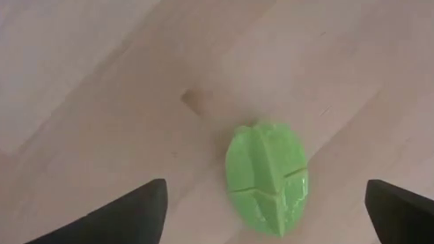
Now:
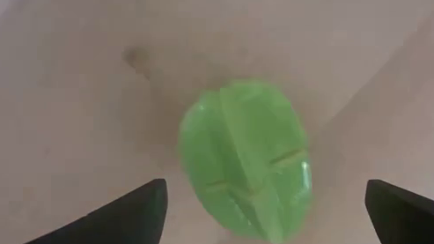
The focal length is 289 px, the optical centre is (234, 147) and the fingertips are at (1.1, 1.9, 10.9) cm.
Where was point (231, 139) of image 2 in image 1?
[265, 159]
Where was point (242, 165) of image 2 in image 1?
[271, 174]
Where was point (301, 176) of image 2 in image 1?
[301, 187]
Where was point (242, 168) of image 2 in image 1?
[271, 176]
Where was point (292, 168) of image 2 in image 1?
[296, 182]
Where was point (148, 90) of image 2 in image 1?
[199, 124]
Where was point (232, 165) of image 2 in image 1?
[264, 175]
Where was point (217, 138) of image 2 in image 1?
[252, 156]
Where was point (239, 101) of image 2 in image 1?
[266, 134]
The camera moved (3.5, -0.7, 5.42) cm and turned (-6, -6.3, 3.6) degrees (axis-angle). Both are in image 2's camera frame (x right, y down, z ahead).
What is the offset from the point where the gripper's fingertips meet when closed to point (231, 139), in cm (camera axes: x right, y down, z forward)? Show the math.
In image 1: (265, 159)
Lens distortion: small
With the camera's turn undone = (265, 159) rotated by (6, 6.3, -3.6) degrees = (297, 126)
Parallax in x = 297 - 231 = 66 px
Pixels from centre = 297 - 234 = 63 px
Depth = (focal length * move right - pixels from centre * move ahead) / parallax = (289 * 3.5 - 63 * 5.42) / 66 = (1011.5 - 341.46) / 66 = 670.04 / 66 = 10.2 cm
Right of the camera = (x - centre x) * depth / focal length = (231 - 234) * 10.2 / 289 = -0.1 cm
Down from the camera = (y - centre y) * depth / focal length = (139 - 147) * 10.2 / 289 = -0.3 cm
Offset = (right, down, depth) - fingertips = (-0.1, -0.3, 10.2) - (1.1, 1.9, 10.9) = (-1.2, -2.2, -0.7) cm
Between the fingers? no
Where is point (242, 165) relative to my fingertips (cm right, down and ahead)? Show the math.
In image 1: (271, 174)
Lens distortion: small
With the camera's turn undone = (271, 174) rotated by (6, 6.3, -3.6) degrees = (304, 140)
Parallax in x = 304 - 242 = 62 px
Pixels from centre = 304 - 234 = 70 px
Depth = (focal length * move right - pixels from centre * move ahead) / parallax = (289 * 3.5 - 70 * 5.42) / 62 = (1011.5 - 379.4) / 62 = 632.1 / 62 = 10.2 cm
Right of the camera = (x - centre x) * depth / focal length = (242 - 234) * 10.2 / 289 = 0.3 cm
Down from the camera = (y - centre y) * depth / focal length = (165 - 147) * 10.2 / 289 = 0.6 cm
Offset = (right, down, depth) - fingertips = (0.3, 0.6, 10.2) - (1.1, 1.9, 10.9) = (-0.8, -1.3, -0.7) cm
Between the fingers? maybe
